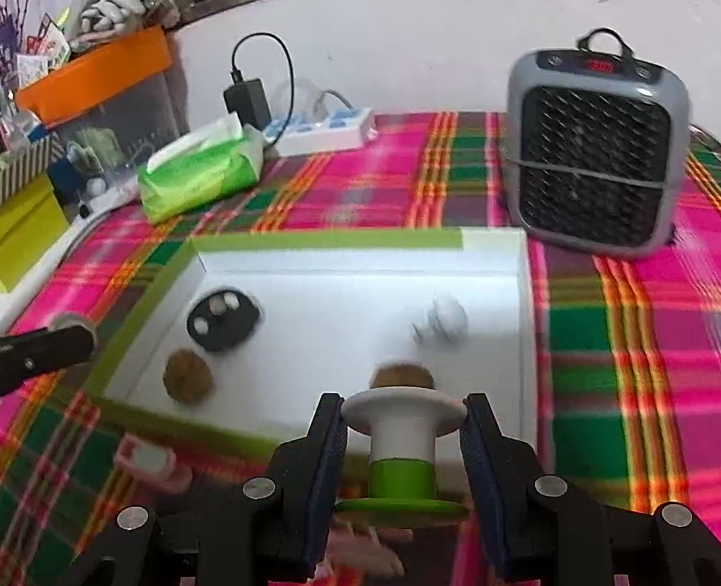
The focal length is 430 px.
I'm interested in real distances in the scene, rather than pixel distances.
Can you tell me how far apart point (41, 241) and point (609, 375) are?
2.102ft

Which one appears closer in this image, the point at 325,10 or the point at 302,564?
the point at 302,564

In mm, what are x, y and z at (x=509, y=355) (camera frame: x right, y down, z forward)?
(79, 33, 215)

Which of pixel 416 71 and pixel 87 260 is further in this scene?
pixel 416 71

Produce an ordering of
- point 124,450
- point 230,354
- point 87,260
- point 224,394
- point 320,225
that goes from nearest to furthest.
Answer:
point 124,450 → point 224,394 → point 230,354 → point 320,225 → point 87,260

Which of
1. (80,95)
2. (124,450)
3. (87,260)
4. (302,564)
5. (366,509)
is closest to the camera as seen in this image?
(302,564)

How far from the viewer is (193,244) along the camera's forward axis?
1.014 ft

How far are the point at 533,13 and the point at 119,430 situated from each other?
1.925ft

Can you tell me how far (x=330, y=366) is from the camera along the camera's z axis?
0.772ft

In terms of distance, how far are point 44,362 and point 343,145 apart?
38.3cm

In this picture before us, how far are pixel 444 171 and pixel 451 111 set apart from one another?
0.178 metres

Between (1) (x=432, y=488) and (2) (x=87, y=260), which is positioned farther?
(2) (x=87, y=260)

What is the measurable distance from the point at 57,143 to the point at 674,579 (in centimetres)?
66.9

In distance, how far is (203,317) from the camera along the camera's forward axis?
255mm

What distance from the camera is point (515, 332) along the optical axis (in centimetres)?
22.4

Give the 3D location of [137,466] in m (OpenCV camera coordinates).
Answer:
(-0.115, 0.086, 0.182)

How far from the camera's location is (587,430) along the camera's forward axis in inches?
6.87

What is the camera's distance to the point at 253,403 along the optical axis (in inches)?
8.89

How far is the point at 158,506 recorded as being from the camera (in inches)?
7.35

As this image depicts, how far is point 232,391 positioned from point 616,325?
0.741 ft

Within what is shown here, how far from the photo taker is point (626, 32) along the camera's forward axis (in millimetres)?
375

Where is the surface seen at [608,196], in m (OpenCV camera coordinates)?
(0.149, -0.059, 0.222)

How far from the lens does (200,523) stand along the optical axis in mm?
68
